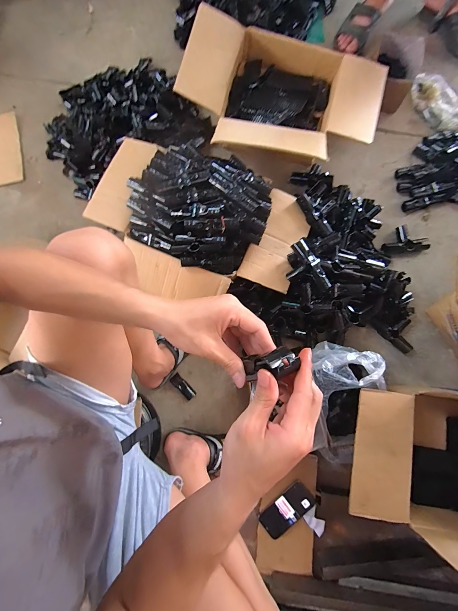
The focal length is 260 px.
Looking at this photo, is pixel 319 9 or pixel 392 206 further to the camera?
pixel 319 9

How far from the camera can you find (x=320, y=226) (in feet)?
2.227

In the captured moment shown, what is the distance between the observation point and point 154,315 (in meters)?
0.284

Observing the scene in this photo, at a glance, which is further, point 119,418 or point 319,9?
point 319,9

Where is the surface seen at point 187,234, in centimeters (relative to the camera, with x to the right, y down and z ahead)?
(-9.9, -17.1, 62.3)

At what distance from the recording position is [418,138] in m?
0.879

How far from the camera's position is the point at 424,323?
2.580ft

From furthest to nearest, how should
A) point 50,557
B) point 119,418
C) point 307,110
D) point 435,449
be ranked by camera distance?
1. point 307,110
2. point 435,449
3. point 119,418
4. point 50,557

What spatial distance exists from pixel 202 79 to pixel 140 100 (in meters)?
0.251

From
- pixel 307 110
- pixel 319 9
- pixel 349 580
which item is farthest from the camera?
pixel 319 9

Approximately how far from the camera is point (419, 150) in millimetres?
871

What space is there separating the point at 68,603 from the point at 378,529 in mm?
775

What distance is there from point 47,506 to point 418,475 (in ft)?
2.518

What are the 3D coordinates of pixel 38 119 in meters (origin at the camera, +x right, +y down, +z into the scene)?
(-0.637, -0.622, 0.864)

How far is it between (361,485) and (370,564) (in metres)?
0.280

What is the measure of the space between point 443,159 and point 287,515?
45.34 inches

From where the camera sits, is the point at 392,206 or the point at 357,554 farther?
the point at 392,206

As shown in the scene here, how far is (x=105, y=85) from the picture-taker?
86.0 centimetres

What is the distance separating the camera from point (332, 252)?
0.669m

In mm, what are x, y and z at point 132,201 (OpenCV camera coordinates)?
(-239, -257, 639)

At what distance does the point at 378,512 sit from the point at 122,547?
50.8cm

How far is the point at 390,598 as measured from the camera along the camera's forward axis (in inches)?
25.09

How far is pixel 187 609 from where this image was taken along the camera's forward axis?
268 mm
